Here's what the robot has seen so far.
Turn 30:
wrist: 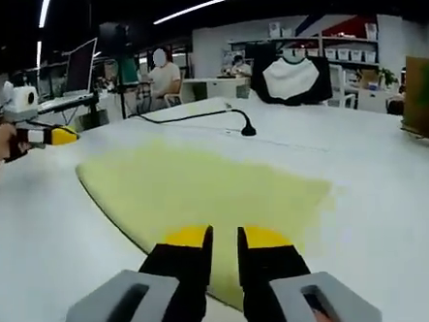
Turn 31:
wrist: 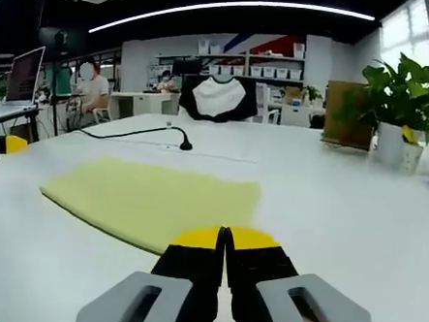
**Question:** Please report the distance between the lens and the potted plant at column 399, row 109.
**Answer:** 41 cm

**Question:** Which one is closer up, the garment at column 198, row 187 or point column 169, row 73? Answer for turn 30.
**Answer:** The garment at column 198, row 187

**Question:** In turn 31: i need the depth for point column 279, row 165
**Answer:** 49 cm

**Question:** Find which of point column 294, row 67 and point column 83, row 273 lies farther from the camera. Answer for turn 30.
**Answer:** Point column 294, row 67

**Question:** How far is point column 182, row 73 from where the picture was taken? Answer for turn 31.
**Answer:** 376 cm

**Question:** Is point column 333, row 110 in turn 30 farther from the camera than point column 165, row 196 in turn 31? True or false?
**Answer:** True

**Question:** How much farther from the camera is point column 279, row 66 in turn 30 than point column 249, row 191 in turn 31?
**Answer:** 65 cm

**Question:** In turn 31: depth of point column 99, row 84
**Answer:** 206 cm

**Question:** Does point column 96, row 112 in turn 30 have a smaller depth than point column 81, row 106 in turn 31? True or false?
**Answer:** True

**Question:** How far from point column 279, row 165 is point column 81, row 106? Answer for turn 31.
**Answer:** 230 cm

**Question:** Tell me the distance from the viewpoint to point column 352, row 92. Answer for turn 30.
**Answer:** 214 cm

